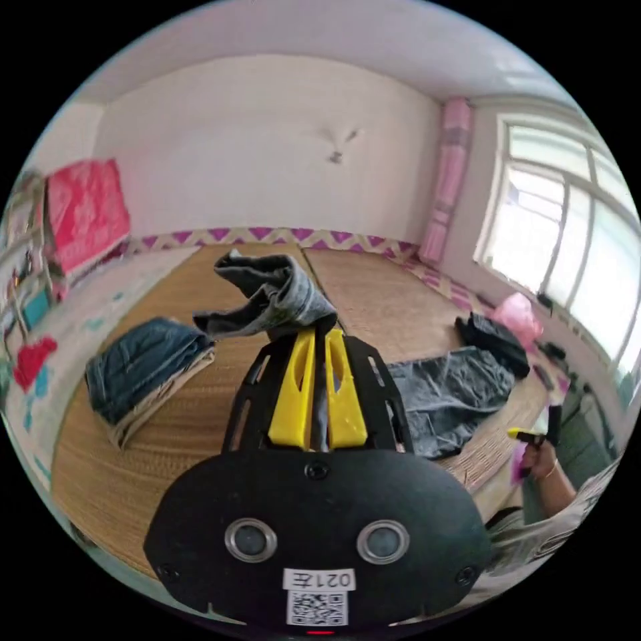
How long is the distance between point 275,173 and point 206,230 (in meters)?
1.02

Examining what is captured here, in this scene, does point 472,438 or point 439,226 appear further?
point 439,226

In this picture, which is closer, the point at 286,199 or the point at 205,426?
the point at 205,426

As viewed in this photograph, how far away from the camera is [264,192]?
172.8 centimetres

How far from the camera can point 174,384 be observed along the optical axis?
18.79 inches

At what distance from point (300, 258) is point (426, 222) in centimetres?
206.2

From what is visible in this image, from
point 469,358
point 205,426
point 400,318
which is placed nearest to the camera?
point 205,426

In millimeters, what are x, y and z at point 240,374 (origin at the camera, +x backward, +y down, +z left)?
(-590, 160, 285)

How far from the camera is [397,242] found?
2.45m

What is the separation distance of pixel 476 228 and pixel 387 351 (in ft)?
7.42

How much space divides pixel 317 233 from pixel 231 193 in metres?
1.14

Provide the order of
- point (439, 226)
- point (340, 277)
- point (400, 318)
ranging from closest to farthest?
point (400, 318) → point (340, 277) → point (439, 226)

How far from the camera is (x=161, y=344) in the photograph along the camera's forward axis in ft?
1.64

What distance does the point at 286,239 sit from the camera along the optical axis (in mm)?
2104

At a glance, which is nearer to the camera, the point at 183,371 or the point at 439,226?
the point at 183,371

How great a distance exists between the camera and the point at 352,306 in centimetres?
110.1

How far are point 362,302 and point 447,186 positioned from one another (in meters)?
2.23

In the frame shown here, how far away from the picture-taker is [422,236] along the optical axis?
2.45 metres

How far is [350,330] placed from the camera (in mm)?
898

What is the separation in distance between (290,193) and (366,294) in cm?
156.5

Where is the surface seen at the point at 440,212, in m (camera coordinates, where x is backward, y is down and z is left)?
(-1.941, -1.528, -1.561)

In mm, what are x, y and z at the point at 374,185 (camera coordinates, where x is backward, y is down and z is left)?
(-1918, -1775, -638)

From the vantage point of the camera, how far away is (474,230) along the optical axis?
170.1 cm
